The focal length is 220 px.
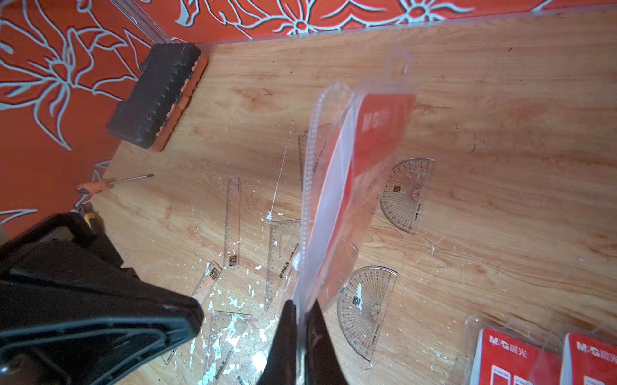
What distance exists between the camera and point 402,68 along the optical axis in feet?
1.156

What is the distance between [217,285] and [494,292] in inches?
14.58

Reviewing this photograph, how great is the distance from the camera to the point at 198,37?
63.4cm

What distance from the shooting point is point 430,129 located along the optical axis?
1.006ft

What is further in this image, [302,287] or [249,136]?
[249,136]

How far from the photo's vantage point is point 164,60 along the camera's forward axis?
551mm

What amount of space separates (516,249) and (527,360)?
3.78 inches

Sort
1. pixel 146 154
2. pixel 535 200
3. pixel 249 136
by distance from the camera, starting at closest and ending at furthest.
pixel 535 200, pixel 249 136, pixel 146 154

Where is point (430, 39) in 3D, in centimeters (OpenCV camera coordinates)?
(20.9, -22.5, 35.1)

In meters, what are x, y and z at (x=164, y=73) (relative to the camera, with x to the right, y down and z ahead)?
(-0.335, -0.260, 0.528)

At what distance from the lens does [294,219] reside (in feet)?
1.126

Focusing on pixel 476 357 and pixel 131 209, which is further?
pixel 131 209

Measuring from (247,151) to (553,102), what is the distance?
444 mm

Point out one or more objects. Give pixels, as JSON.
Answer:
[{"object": "scalloped clear strip", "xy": [310, 166]}]

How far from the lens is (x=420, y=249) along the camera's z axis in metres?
0.266

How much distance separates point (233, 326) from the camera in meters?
0.326

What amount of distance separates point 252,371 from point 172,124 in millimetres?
514

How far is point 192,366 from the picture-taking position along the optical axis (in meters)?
0.330
